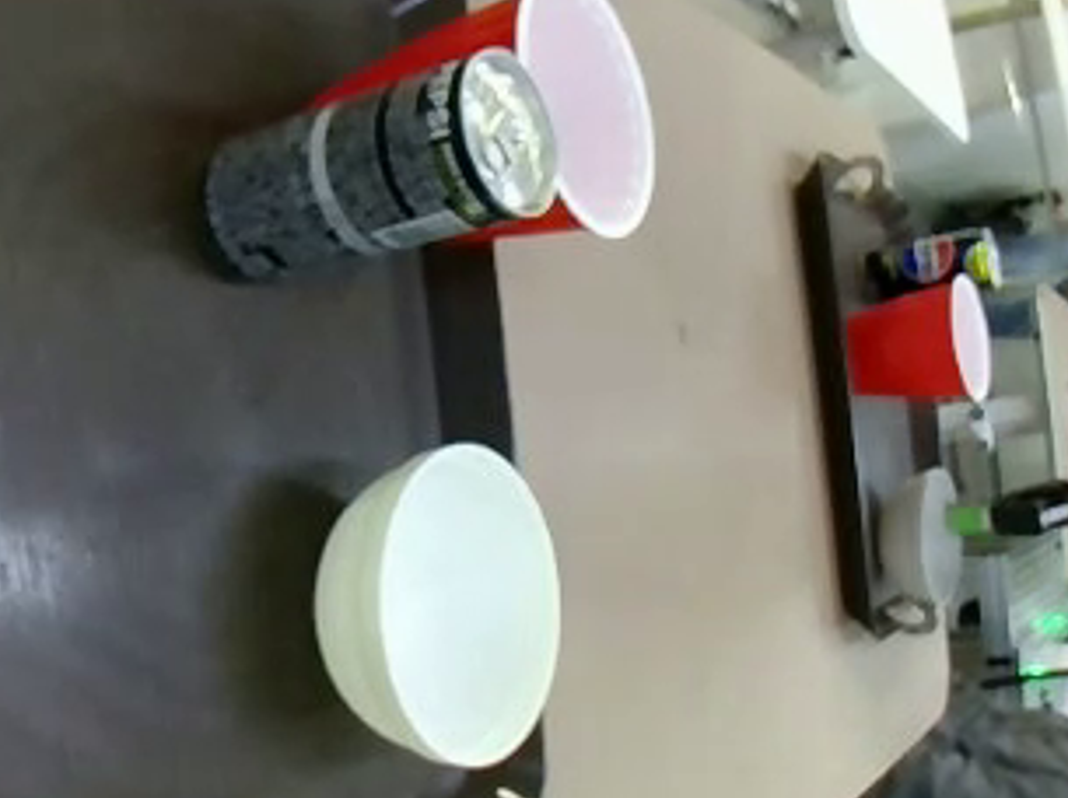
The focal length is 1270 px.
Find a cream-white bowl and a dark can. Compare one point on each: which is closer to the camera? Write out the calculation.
Cream-white bowl: pixel (435, 579), depth ≈ 42.0 cm
Dark can: pixel (446, 152), depth ≈ 35.3 cm
Comparison: 35.3 < 42.0
Closer to the camera: dark can
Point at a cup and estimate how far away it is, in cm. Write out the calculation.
Location: (919, 344)
Opposite edges: (917, 292), (917, 397)
Span in the image = 397 - 292 = 105 px
Physical span ≈ 8.6 cm
Distance from the camera = focal length × physical span / span in the image = 1270 × 8.6 / 105 = 104.0 cm
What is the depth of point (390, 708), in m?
0.397
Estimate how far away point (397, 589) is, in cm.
40.1
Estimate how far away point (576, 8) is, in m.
0.508
